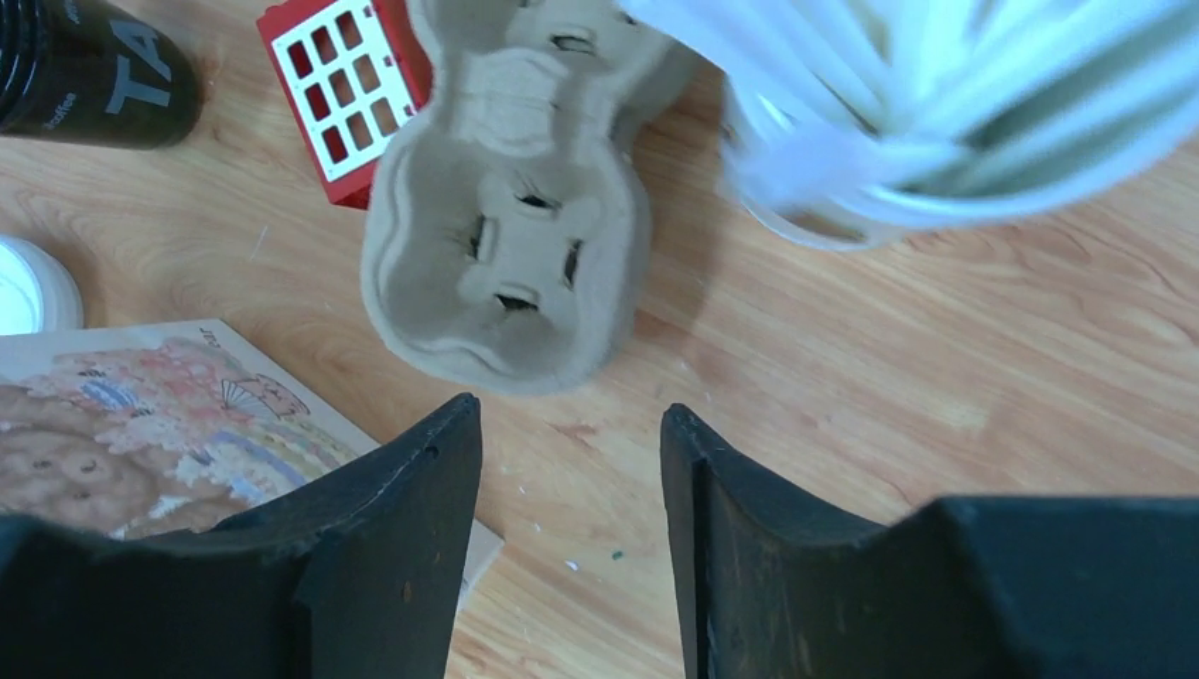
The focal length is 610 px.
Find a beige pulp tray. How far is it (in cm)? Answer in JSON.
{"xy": [505, 253], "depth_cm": 26.8}
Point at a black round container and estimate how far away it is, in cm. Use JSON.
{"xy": [98, 77], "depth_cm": 27.0}
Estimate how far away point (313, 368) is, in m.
0.34
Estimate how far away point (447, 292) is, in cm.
26.6
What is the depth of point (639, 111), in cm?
22.6
